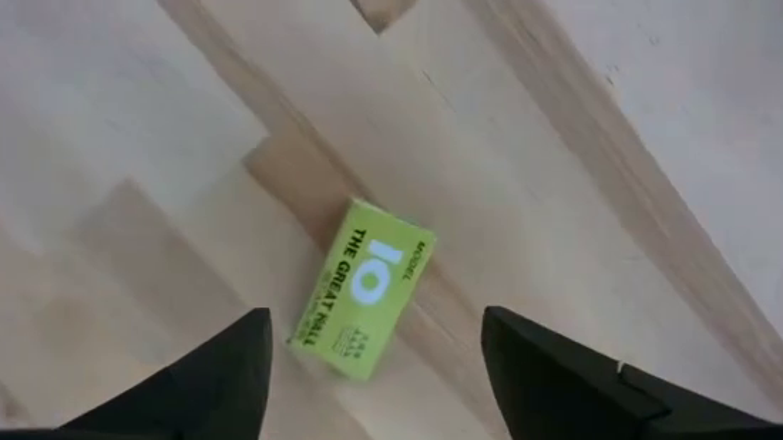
For my lab report, what is the width of the small lime-green box located at <380, 251>? A rough figure will do. Write numbers in words. -> One inch
I'd like the distance from the camera to the small lime-green box located at <380, 251>. A rough figure will do. Write numbers in words. -> Six inches
